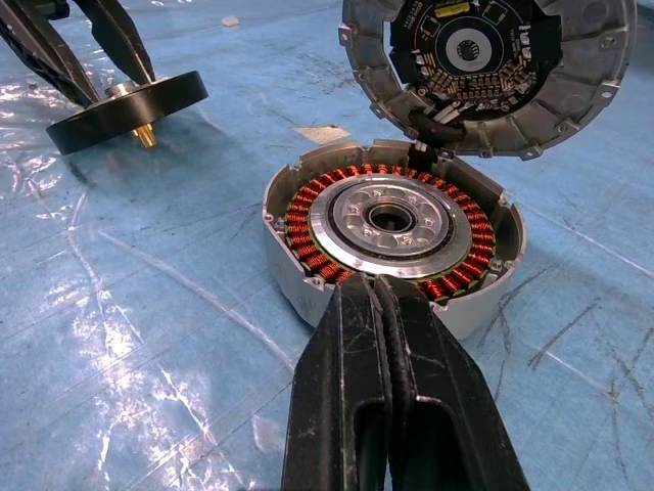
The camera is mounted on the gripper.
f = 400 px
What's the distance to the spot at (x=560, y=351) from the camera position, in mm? About 146 mm.
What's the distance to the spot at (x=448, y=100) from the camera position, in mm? About 160 mm.
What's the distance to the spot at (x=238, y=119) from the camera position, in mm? About 263 mm.
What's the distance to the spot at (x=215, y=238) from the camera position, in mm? About 183 mm.
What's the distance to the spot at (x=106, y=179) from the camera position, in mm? About 212 mm.
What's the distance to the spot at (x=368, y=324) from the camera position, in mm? About 75 mm.
